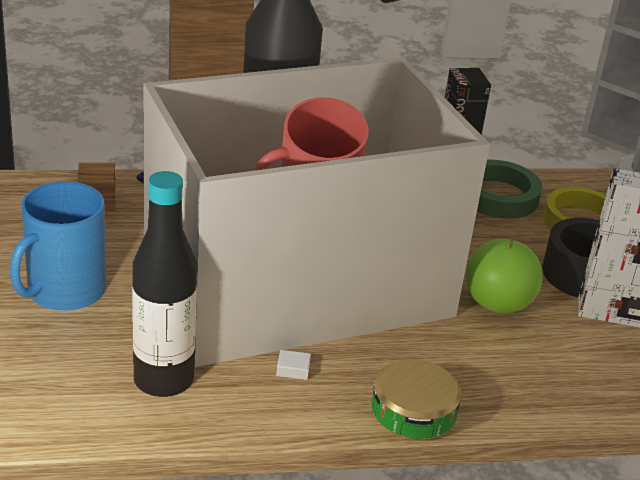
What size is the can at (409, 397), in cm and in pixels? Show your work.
Physical size ≈ 8.3 cm
Endpoints: (373, 390), (458, 407)
Size in pixels = √((458 − 373)² + (407 − 390)²) = 87 px
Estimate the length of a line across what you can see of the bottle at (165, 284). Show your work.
Physical size ≈ 5.9 cm
Endpoints: (132, 284), (196, 284)
Size in pixels = 196 − 132 = 64 px
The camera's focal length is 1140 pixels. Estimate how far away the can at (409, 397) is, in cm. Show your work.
Distance from the camera = focal length × physical size / size in pixels = 1140 × 8.3 / 87 = 108.8 cm
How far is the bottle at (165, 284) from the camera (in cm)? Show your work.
Distance from the camera = focal length × physical size / size in pixels = 1140 × 5.9 / 64 = 105.1 cm
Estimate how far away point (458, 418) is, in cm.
112.2
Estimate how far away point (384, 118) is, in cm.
131.1
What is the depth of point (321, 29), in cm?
128.8
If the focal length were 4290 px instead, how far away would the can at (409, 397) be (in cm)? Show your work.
Distance from the camera = focal length × physical size / size in pixels = 4290 × 8.3 / 87 = 409.3 cm
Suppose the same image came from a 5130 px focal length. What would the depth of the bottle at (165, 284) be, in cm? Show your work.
Distance from the camera = focal length × physical size / size in pixels = 5130 × 5.9 / 64 = 472.9 cm
